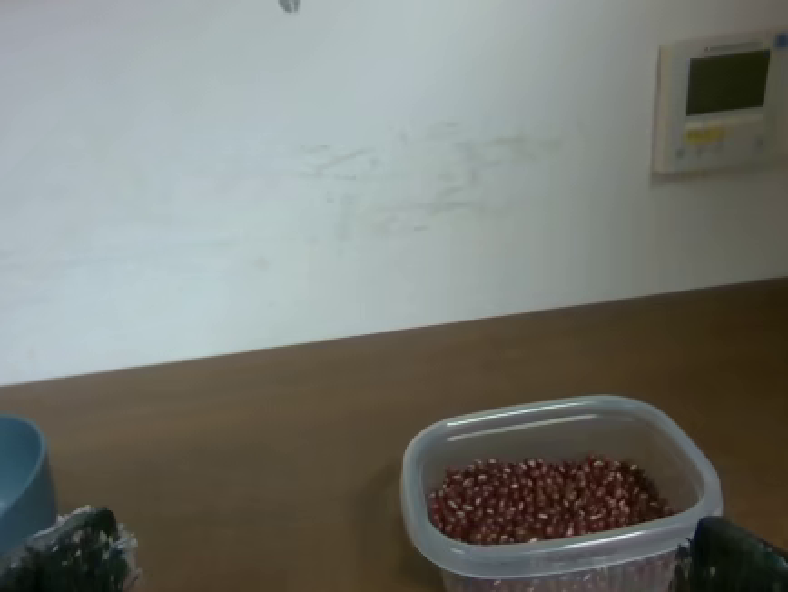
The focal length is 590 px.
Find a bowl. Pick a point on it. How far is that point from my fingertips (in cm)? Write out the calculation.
Where the fingertips would meet: pixel (407, 542), depth ~ 9.5 cm
Bowl: pixel (556, 580), depth ~ 29.1 cm
Forward = object depth - fingertip depth = 29.1 - 9.5 = 19.6 cm
Right of the fingertips ~ 7.3 cm
Down from the fingertips ~ 9.1 cm
Straight-line distance = sqrt(forward**2 + right**2 + down**2) = sqrt(19.6**2 + 7.3**2 + 9.1**2) = 22.8 cm
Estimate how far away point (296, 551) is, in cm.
38.3
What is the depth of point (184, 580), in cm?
37.1
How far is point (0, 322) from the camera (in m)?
0.619
